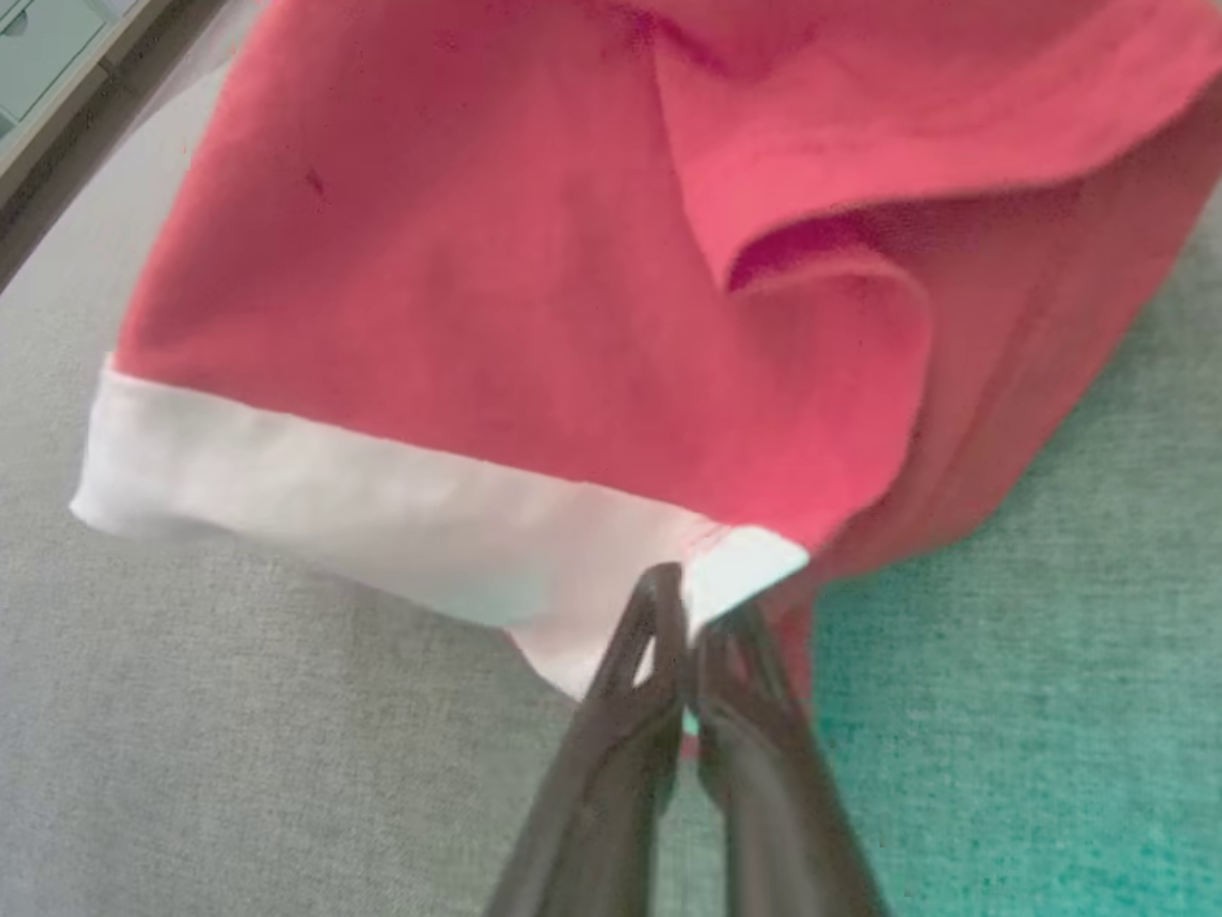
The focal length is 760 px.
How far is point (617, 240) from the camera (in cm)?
10.6
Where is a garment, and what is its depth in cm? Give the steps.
Pixel: (496, 264)
Edges: (219, 91), (1081, 390)
Size in pixels = sqrt((1081 - 219)^2 + (390 - 91)^2) = 912 px
Real size ≈ 12.1 cm
Depth = focal length * real size / size in pixels = 760 * 12.1 / 912 = 10.1 cm
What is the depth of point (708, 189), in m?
0.09
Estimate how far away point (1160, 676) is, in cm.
9.8
